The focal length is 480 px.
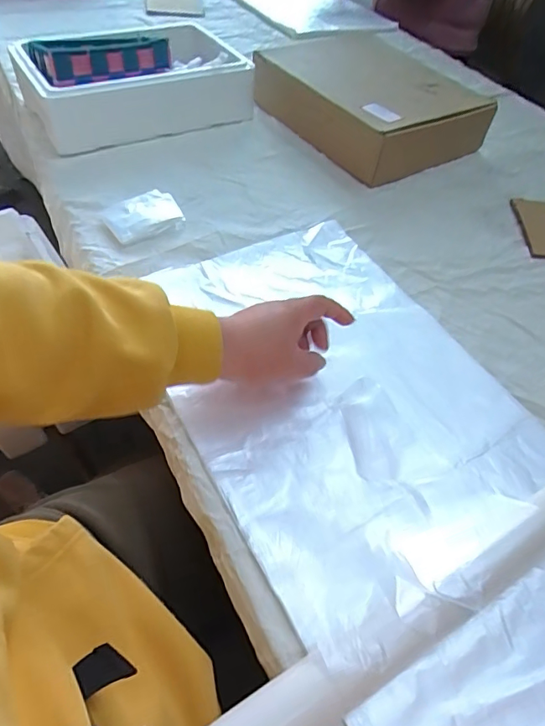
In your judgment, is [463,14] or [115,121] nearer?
[115,121]

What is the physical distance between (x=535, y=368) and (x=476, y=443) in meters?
0.131

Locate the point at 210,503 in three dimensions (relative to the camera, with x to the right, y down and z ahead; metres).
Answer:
(-0.051, 0.115, 0.391)

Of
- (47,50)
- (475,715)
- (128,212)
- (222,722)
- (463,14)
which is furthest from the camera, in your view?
(463,14)

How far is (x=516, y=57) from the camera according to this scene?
1.308 meters

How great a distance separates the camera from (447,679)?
1.068 feet

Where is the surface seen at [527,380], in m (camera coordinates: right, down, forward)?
(0.267, 0.018, 0.498)

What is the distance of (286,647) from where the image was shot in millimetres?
331

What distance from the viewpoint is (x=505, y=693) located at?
32.4 centimetres

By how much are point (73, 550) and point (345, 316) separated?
30.6 centimetres

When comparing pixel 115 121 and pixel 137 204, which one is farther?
pixel 115 121

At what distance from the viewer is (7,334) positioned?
29.3cm

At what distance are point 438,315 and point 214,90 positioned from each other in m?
0.496

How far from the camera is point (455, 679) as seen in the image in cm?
32.6

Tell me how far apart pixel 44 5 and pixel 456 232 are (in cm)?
106.7

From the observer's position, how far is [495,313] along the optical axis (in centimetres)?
55.4

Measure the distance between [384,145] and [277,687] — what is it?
0.623 m

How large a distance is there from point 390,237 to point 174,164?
0.333 meters

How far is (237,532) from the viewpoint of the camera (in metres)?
0.373

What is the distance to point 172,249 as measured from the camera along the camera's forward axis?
1.900 ft

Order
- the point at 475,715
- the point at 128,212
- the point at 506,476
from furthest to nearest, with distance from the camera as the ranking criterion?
the point at 128,212 → the point at 506,476 → the point at 475,715

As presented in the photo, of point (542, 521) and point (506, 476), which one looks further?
point (506, 476)

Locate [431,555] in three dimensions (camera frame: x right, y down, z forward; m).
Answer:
(0.119, 0.145, 0.358)
